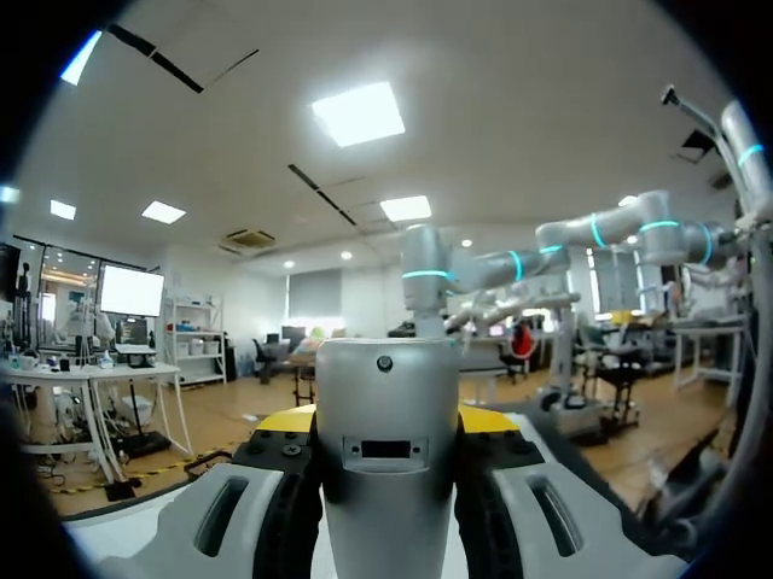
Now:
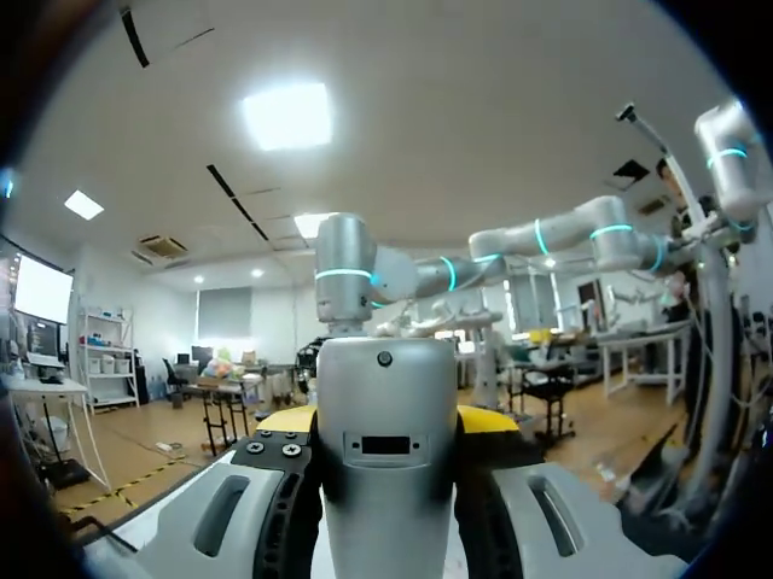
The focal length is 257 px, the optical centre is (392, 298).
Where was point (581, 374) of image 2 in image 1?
[656, 361]
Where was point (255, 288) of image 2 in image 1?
[345, 270]
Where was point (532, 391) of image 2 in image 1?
[604, 375]
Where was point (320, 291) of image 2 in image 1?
[405, 287]
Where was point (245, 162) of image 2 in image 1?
[324, 157]
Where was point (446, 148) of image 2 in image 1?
[516, 129]
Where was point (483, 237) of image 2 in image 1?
[547, 229]
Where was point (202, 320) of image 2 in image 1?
[292, 301]
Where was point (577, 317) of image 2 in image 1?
[658, 300]
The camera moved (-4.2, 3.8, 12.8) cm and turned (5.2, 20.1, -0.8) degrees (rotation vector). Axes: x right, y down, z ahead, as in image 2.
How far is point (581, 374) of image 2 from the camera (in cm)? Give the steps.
Match in image 1: (656, 361)
Lens distortion: too large to triangulate
Depth ≈ 334.7 cm
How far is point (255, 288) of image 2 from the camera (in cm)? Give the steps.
Match in image 1: (345, 270)
Lens distortion: too large to triangulate
Depth ≈ 468.9 cm
